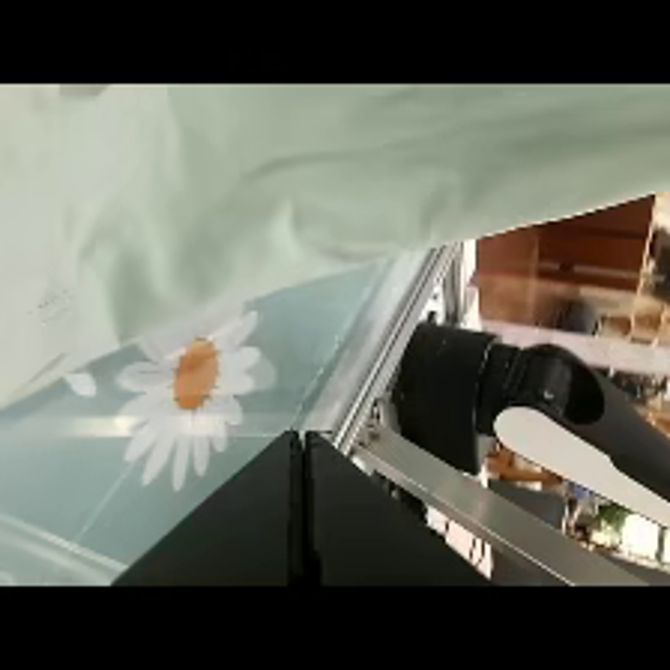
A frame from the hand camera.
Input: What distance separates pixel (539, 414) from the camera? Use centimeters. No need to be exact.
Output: Looks like 56 cm.
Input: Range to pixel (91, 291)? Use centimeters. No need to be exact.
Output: Maybe 29 cm.
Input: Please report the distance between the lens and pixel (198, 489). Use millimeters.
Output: Pixel (198, 489) sits about 392 mm away.
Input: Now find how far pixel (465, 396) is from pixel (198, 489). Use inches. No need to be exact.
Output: I get 11 in.
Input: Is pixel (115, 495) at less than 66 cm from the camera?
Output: yes
